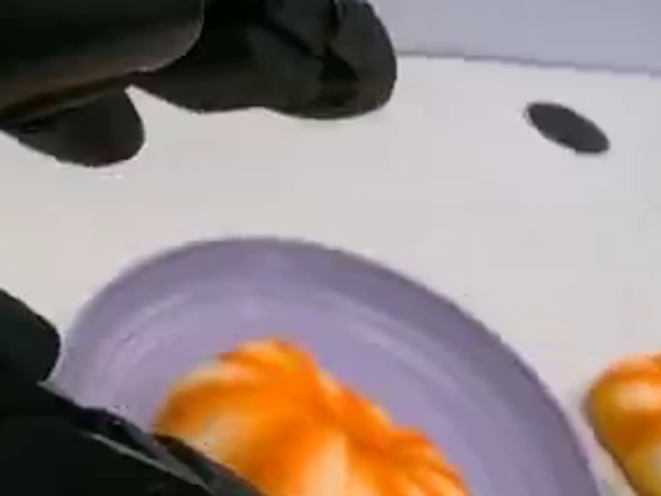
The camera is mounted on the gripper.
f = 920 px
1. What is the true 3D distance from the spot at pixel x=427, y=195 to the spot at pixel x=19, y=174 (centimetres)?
roughly 20.7 centimetres
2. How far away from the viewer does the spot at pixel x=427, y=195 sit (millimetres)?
roughly 484 millimetres
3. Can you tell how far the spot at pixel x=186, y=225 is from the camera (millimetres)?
roughly 410 millimetres
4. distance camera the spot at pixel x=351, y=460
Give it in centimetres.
roughly 27.2 centimetres
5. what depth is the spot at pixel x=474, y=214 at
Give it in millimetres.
roughly 483 millimetres
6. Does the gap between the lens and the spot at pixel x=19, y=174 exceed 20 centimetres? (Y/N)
Y
